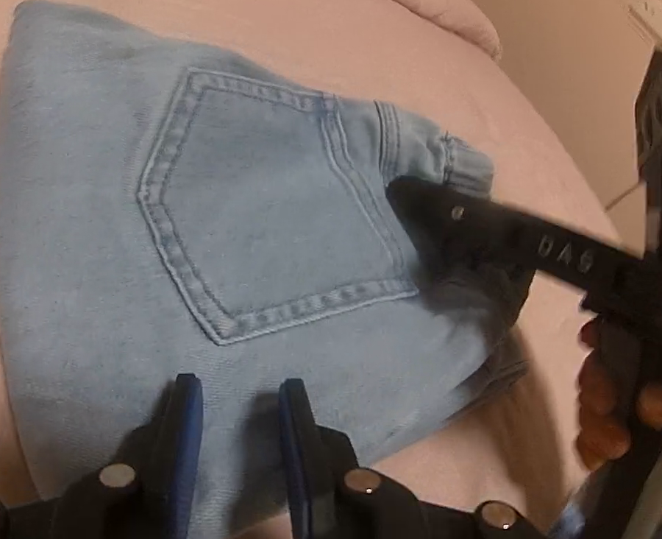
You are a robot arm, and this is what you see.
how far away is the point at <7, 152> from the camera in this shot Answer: Roughly 4 inches from the viewpoint.
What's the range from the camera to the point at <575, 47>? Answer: That's 40 inches.
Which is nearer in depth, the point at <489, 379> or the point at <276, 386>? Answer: The point at <276, 386>, by the look of it.
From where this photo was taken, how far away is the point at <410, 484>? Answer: Somewhere near 6 inches.
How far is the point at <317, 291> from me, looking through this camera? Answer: Roughly 6 inches from the viewpoint.
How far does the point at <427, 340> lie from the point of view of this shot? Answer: Roughly 6 inches.
